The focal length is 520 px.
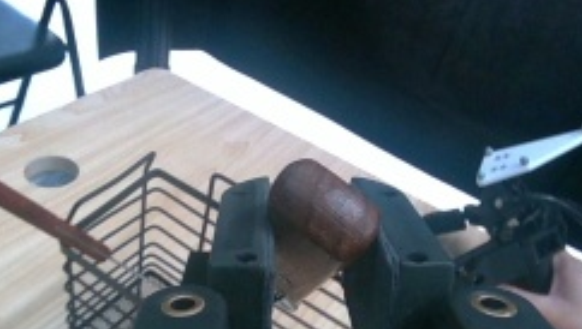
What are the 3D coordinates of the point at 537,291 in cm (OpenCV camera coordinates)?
(20.7, 10.8, 44.3)

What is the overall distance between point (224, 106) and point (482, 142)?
89.4 cm

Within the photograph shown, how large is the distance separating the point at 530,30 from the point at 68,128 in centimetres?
102.6

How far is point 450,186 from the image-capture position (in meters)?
1.441

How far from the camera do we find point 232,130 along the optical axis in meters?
0.612

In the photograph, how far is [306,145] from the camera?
2.043 feet

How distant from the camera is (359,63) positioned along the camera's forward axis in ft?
4.716

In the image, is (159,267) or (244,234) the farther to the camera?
(159,267)

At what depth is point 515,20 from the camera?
3.937 feet

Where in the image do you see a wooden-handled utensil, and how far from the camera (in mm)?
(323,210), 88 mm

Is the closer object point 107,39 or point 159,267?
point 159,267

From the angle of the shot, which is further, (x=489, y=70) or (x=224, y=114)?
(x=489, y=70)

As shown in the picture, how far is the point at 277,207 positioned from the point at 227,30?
158.5 centimetres

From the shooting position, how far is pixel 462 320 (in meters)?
0.069

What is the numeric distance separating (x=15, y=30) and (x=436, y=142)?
40.74 inches

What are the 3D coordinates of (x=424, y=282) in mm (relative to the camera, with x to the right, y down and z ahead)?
(20, 17, 77)

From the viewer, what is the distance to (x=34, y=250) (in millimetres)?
407

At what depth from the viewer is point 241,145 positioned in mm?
592
